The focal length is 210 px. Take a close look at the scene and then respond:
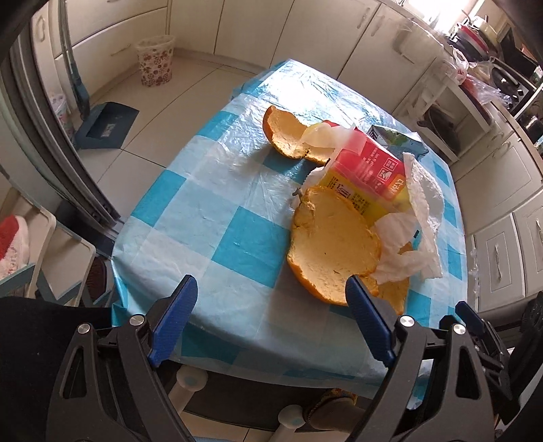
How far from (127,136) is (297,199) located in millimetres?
834

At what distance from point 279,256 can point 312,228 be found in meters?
0.04

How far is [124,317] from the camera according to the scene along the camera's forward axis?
0.12 metres

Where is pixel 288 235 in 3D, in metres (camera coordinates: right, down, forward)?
(0.017, 0.013, 0.189)

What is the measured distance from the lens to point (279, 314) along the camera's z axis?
156 mm

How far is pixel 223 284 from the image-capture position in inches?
6.04

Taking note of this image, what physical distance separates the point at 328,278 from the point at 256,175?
0.12 meters

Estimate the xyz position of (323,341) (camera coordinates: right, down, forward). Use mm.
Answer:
(46, 103, 154)

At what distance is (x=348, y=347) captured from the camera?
157 millimetres

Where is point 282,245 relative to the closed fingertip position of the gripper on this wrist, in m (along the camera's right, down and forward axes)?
(0.011, -0.013, 0.053)

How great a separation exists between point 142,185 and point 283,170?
597 millimetres

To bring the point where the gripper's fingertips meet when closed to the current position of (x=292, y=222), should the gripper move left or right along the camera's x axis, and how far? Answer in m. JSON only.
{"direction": "right", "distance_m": 0.020}

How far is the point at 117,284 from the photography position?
125 millimetres

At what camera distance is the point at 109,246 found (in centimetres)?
49.4

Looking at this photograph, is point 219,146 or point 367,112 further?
point 367,112

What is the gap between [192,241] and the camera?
161mm

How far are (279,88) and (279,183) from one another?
0.637 feet

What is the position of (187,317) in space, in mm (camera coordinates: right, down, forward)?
(-44, 51, 96)

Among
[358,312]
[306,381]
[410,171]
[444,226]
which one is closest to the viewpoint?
[358,312]

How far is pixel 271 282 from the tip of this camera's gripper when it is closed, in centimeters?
3.9

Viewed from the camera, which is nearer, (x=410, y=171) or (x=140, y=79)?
(x=410, y=171)

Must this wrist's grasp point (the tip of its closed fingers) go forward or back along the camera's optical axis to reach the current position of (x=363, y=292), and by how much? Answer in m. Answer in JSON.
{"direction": "back", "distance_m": 0.039}

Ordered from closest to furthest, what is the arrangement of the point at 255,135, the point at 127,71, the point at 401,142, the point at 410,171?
the point at 410,171 → the point at 255,135 → the point at 401,142 → the point at 127,71

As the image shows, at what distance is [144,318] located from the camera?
0.223 feet

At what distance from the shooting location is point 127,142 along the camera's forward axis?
64.8 centimetres

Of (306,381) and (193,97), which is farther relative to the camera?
(193,97)

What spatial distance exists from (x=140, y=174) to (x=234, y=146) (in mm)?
587
